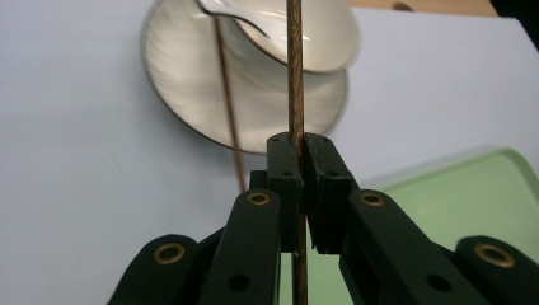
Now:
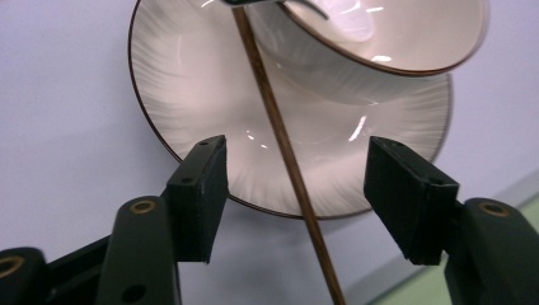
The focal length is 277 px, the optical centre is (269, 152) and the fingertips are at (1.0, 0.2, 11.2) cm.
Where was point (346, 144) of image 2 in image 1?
[273, 122]
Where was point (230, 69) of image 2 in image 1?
[207, 60]
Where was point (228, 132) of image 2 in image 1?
[198, 99]
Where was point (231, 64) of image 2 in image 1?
[208, 57]
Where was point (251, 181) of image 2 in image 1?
[205, 126]
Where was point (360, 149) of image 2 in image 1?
[283, 126]
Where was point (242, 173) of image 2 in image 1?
[200, 122]
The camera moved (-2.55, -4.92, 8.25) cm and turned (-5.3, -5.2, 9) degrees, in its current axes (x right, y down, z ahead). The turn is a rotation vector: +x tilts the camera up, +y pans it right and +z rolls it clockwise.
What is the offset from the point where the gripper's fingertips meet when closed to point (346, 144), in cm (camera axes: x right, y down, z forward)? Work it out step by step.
Match in image 1: (273, 122)
Lens distortion: small
With the camera's turn undone = (273, 122) rotated by (5.3, 5.2, -9) degrees = (292, 93)
Shift in x = 292 - 346 = -54 px
Pixels from centre = 292 - 269 = 23 px
Depth = (focal length × move right - pixels from centre × move ahead) / shift = (277 × (-2.55) - 23 × 8.25) / (-54) = (-706.35 - 189.75) / (-54) = -896.1 / (-54) = 16.6 cm
Right of the camera = (x - centre x) × depth / focal length = (346 - 269) × 16.6 / 277 = 4.6 cm
Down from the camera = (y - centre y) × depth / focal length = (144 - 152) × 16.6 / 277 = -0.5 cm
Offset = (right, down, depth) - fingertips = (4.6, -0.5, 16.6) - (1.0, 0.2, 11.2) = (3.6, -0.7, 5.4) cm
Between the fingers? no
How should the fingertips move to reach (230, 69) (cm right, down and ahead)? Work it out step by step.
Match in image 1: (207, 60)
Lens distortion: small
With the camera's turn undone = (207, 60) rotated by (5.3, 5.2, -9) degrees = (215, 42)
Shift in y = 42 - 69 = -27 px
Pixels from centre = 42 - 152 = -110 px
Depth = (focal length × move down - pixels from centre × move ahead) / shift = (277 × (-4.92) - (-110) × 8.25) / (-27) = (-1362.84 - (-907.5)) / (-27) = -455.34 / (-27) = 16.9 cm
Right of the camera = (x - centre x) × depth / focal length = (230 - 269) × 16.9 / 277 = -2.4 cm
Down from the camera = (y - centre y) × depth / focal length = (69 - 152) × 16.9 / 277 = -5.1 cm
Offset = (right, down, depth) - fingertips = (-2.4, -5.1, 16.9) - (1.0, 0.2, 11.2) = (-3.4, -5.3, 5.7) cm
Between the fingers? no
